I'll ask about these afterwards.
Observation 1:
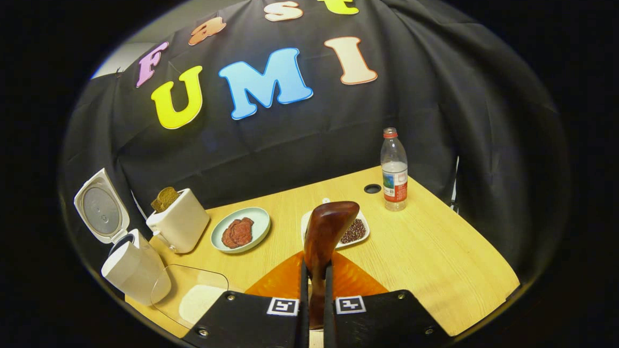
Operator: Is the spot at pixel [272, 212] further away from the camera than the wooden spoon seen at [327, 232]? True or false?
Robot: true
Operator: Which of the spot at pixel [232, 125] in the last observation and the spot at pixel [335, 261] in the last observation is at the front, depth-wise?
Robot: spot at pixel [335, 261] in the last observation
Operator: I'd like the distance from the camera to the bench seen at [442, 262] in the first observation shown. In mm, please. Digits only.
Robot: 197
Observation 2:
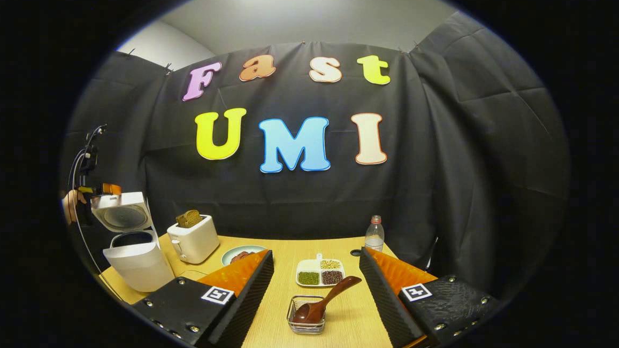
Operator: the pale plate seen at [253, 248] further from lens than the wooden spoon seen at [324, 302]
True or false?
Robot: true
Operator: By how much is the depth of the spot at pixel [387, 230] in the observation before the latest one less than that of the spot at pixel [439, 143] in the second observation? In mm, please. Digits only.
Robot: 306
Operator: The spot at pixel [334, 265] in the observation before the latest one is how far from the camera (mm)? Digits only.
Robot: 106
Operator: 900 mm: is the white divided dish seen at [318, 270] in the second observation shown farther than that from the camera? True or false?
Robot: false
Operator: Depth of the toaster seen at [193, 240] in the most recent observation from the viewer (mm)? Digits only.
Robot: 483
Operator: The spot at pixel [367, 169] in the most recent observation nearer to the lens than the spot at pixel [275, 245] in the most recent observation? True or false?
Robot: false
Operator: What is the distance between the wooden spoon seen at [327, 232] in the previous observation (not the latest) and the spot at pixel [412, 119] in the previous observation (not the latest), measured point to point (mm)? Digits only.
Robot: 710
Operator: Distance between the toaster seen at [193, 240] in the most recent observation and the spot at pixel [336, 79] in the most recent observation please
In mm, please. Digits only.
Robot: 1120
